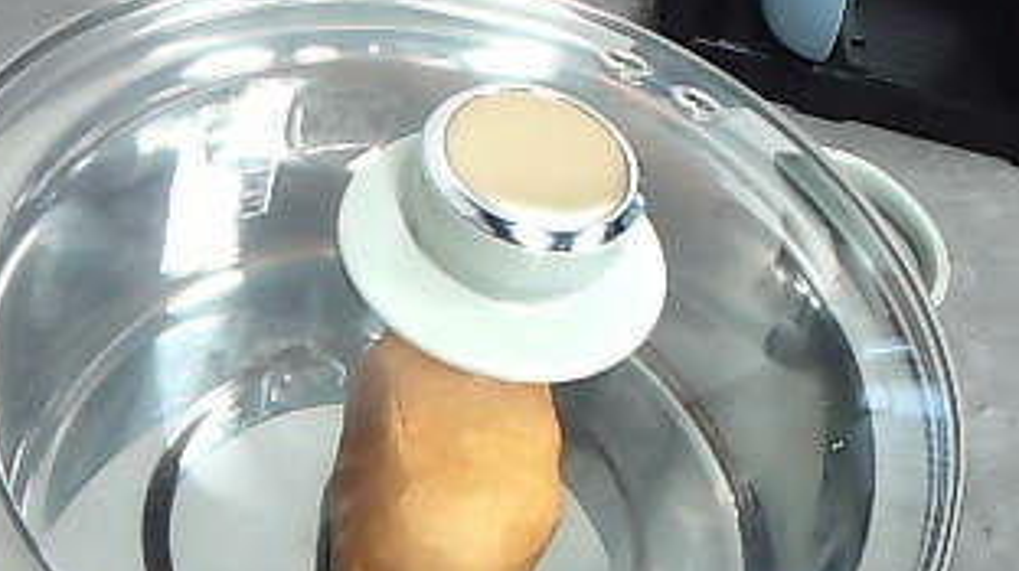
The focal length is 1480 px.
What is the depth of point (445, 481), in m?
0.355
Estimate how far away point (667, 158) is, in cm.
41.2
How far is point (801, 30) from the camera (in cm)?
60.9
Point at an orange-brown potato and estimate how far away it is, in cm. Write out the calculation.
Location: (445, 494)
Endpoints: (335, 476), (556, 522)
Size in pixels = sqrt((556 - 335)^2 + (522 - 476)^2) = 226 px
Actual size ≈ 5.6 cm
Distance = focal length * actual size / size in pixels = 1480 * 5.6 / 226 = 36.7 cm
